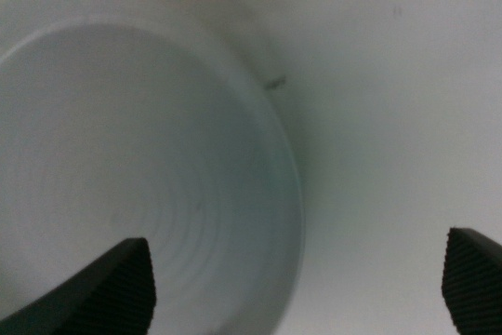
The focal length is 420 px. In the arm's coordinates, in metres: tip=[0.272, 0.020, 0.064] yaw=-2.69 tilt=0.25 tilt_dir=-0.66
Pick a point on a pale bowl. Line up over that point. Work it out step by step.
Pale bowl: at (127, 186)
Where the gripper would land: (314, 224)
Gap right in the picture ~ -0.087 m
Gap up in the picture ~ 0.015 m
Picture right, in the arm's axes = (cos(yaw), sin(yaw)) = (cos(-2.69), sin(-2.69)) = (-0.900, -0.436)
Picture up, in the arm's axes = (-sin(yaw), cos(yaw)) = (0.436, -0.900)
Move = gap right * picture right + gap up * picture up = -0.087 * (-0.900, -0.436) + 0.015 * (0.436, -0.900) = (0.085, 0.024) m
Goal = tip + move = (0.272, 0.020) + (0.085, 0.024) = (0.357, 0.044) m
Length of the move = sqrt(0.085**2 + 0.024**2) = 0.088 m
Lined up before moving (within 0.02 m)? 0.088 >= 0.02, so no
